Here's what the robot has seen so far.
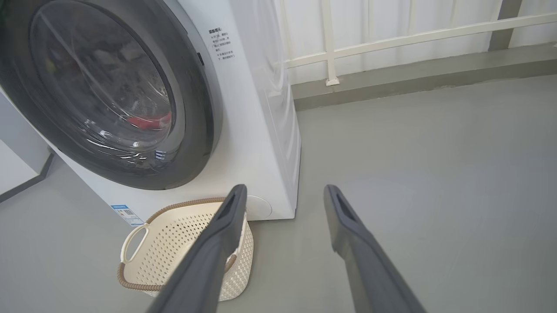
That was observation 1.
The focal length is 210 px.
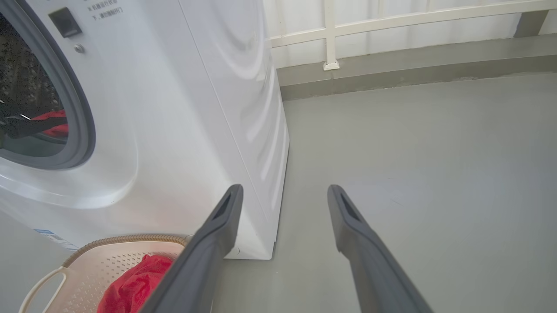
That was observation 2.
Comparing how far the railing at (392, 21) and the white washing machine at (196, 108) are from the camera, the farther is the railing.
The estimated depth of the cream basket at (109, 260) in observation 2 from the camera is 0.414m.
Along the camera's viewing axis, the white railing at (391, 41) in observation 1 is 0.979m out.
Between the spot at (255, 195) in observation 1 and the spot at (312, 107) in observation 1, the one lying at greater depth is the spot at (312, 107) in observation 1.
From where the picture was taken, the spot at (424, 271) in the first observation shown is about 0.402m away.
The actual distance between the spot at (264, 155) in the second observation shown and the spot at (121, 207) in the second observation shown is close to 0.248m.
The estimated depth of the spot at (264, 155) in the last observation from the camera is 0.400m.
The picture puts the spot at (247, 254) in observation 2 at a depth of 0.405m.
